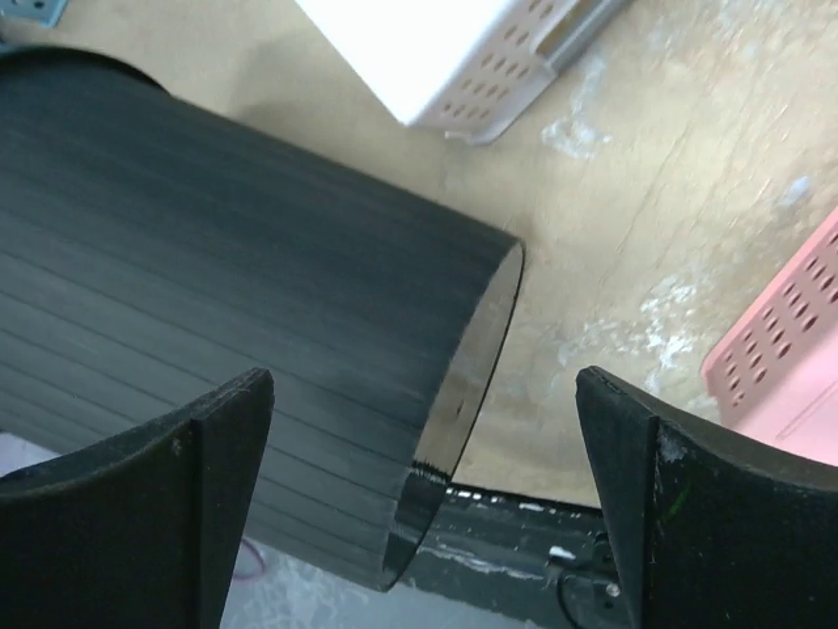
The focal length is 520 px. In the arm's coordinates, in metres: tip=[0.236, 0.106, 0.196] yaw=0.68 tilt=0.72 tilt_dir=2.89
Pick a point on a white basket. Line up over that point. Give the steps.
White basket: pixel (455, 66)
Going straight down, the gripper lands at: (572, 255)
Offset right in the picture: about -0.038 m
Offset up in the picture: about 0.095 m
Picture right, in the arm's axes = (cos(yaw), sin(yaw)) = (cos(0.68), sin(0.68)) = (0.778, 0.629)
Picture up, in the arm's axes = (-sin(yaw), cos(yaw)) = (-0.629, 0.778)
Move = offset right * picture right + offset up * picture up = -0.038 * (0.778, 0.629) + 0.095 * (-0.629, 0.778) = (-0.089, 0.050) m
Goal = tip + move = (0.236, 0.106) + (-0.089, 0.050) = (0.147, 0.156) m
Length of the move = sqrt((-0.089)^2 + 0.050^2) = 0.102 m
Already lined up (within 0.02 m)? 0.102 >= 0.02, so no
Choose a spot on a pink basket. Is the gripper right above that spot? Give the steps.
Pink basket: pixel (769, 374)
Going straight down, the gripper lands at: (572, 255)
Offset right in the picture: about 0.101 m
Offset up in the picture: about -0.029 m
Picture right, in the arm's axes = (cos(yaw), sin(yaw)) = (cos(0.68), sin(0.68)) = (0.778, 0.629)
Picture up, in the arm's axes = (-sin(yaw), cos(yaw)) = (-0.629, 0.778)
Move = offset right * picture right + offset up * picture up = 0.101 * (0.778, 0.629) + (-0.029) * (-0.629, 0.778) = (0.097, 0.041) m
Goal = tip + move = (0.236, 0.106) + (0.097, 0.041) = (0.333, 0.147) m
Length of the move = sqrt(0.097^2 + 0.041^2) = 0.105 m
Lined up (within 0.02 m)? 0.105 >= 0.02, so no
